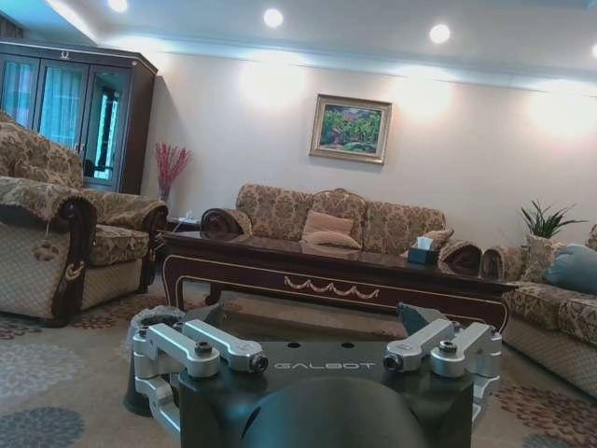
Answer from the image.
Q1. The spot at pixel (118, 157) is how far from the camera in cm? Round it.
A1. Its depth is about 364 cm.

Q2. Please estimate how far the spot at pixel (118, 157) lies from the spot at pixel (575, 305). Use cm. Round it.
A2. It's about 380 cm.

Q3. Please estimate how far the spot at pixel (297, 179) lies from the spot at pixel (184, 222). Use cm. Round it.
A3. 133 cm or so.

Q4. How far from the camera would you say the spot at pixel (184, 222) is in cm? Round it.
A4. It's roughly 313 cm from the lens.

Q5. Which is further into the scene, the spot at pixel (319, 142) or the spot at pixel (575, 305)?
A5. I'd go with the spot at pixel (319, 142).

Q6. From the camera, how far is the spot at pixel (181, 157) in cm? Round it.
A6. Approximately 392 cm.

